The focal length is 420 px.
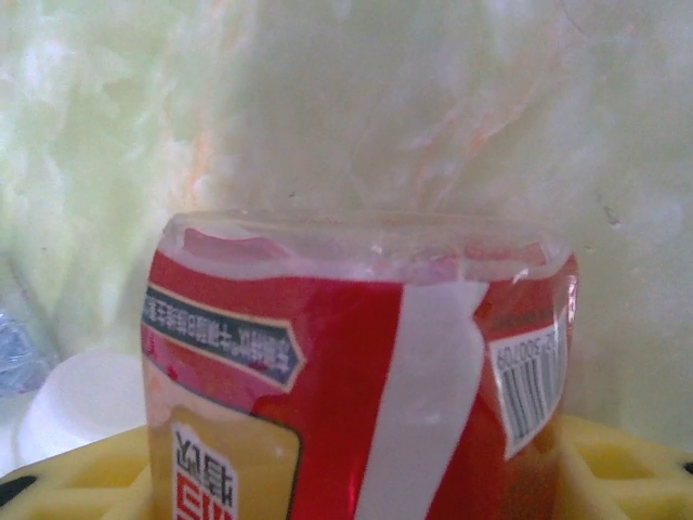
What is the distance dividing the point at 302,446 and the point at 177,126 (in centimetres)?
11.0

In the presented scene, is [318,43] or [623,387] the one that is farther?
[318,43]

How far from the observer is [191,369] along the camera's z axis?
5.7 cm

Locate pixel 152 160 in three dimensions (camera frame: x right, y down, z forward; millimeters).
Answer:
(-63, -32, 133)

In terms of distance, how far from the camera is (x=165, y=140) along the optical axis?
0.427 feet

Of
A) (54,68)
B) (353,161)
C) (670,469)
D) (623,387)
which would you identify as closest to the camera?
(670,469)

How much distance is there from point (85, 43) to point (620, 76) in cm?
16.1

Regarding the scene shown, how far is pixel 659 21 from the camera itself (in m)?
0.075

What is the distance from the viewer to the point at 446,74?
0.092 m

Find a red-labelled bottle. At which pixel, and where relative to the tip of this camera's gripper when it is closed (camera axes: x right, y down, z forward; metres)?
(357, 356), offset (-0.001, -0.025, -0.042)

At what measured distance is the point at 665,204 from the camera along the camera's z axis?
76 millimetres

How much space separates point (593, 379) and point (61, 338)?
0.590ft

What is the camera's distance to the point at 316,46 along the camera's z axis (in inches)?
4.13

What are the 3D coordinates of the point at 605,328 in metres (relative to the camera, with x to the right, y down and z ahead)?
(0.050, 0.013, 0.082)

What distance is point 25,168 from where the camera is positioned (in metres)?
0.164

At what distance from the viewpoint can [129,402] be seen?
104 mm

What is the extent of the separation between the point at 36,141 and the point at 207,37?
3.58 inches

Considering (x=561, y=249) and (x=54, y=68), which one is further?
(x=54, y=68)
